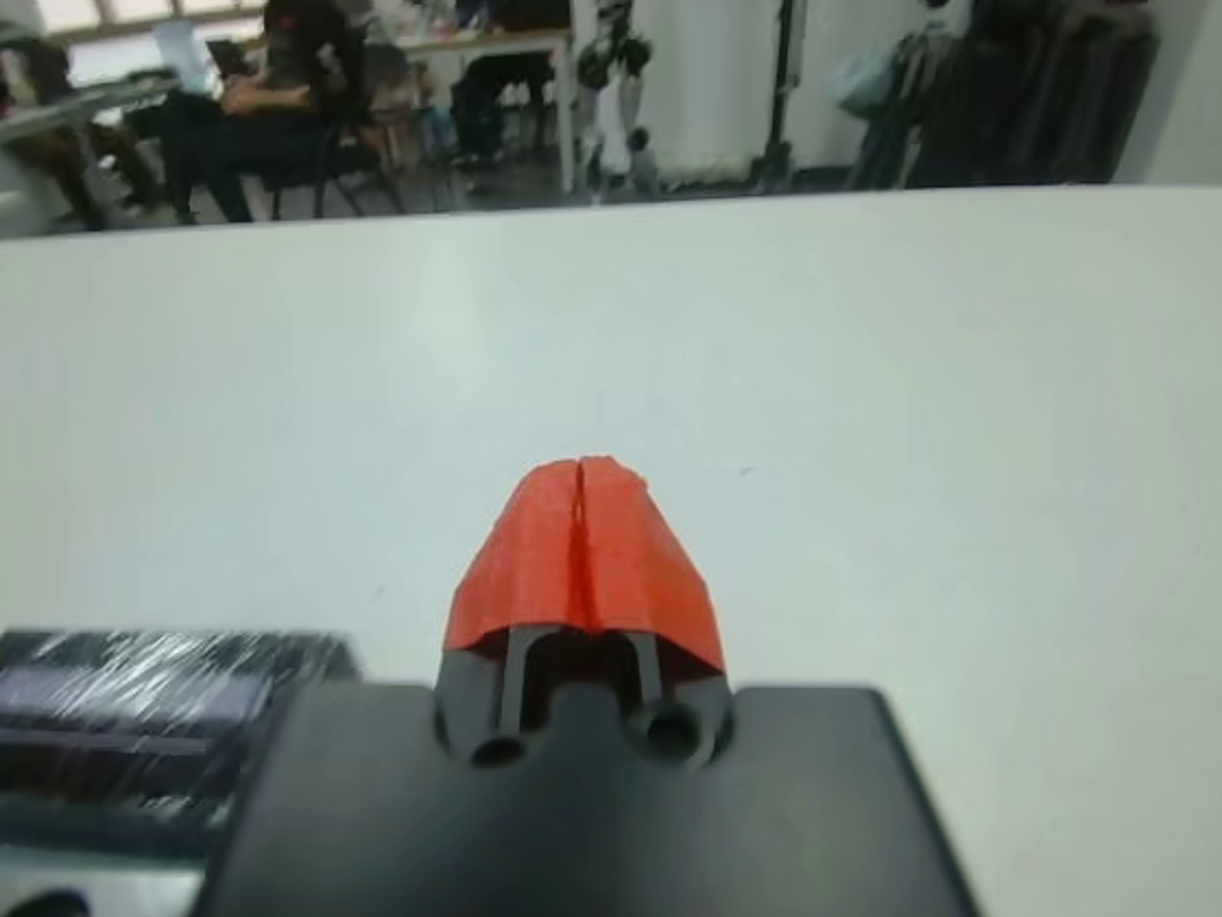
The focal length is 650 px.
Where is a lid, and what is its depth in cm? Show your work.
Pixel: (127, 691)
Edges: (116, 632), (116, 856)
Size in the image = 856 − 632 = 224 px
Actual size ≈ 6.2 cm
Distance from the camera = focal length × actual size ÷ size in the image = 650 × 6.2 ÷ 224 = 18.0 cm
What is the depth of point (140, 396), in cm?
36.6
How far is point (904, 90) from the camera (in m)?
2.244
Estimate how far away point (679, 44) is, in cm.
294.0
